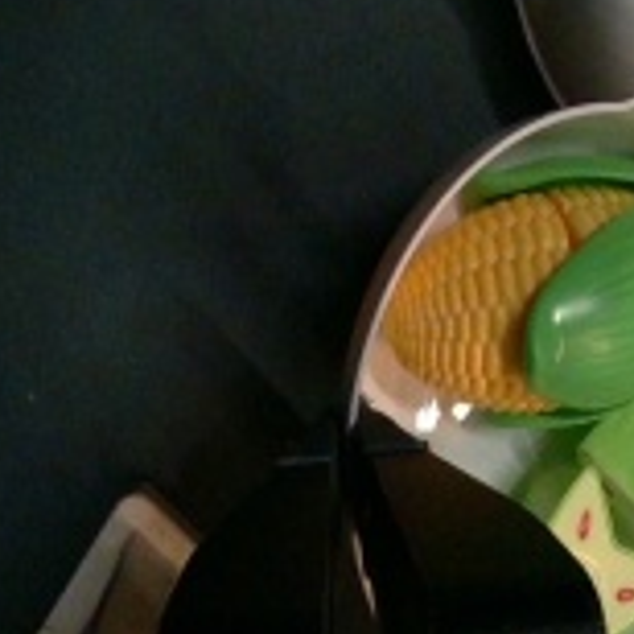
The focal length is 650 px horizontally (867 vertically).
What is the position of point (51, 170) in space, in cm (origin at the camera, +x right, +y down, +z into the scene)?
(-7.6, -3.1, 18.6)

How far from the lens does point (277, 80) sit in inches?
7.37

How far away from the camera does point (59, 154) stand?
0.607 feet

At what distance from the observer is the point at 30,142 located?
0.604 feet

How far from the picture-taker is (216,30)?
0.605ft

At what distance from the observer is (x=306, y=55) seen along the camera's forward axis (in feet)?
0.612

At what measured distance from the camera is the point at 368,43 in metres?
0.187

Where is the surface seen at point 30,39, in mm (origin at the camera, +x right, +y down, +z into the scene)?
(-79, -58, 181)

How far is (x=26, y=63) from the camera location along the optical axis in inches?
7.15

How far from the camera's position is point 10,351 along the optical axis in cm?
19.1

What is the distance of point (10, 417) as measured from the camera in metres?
0.194
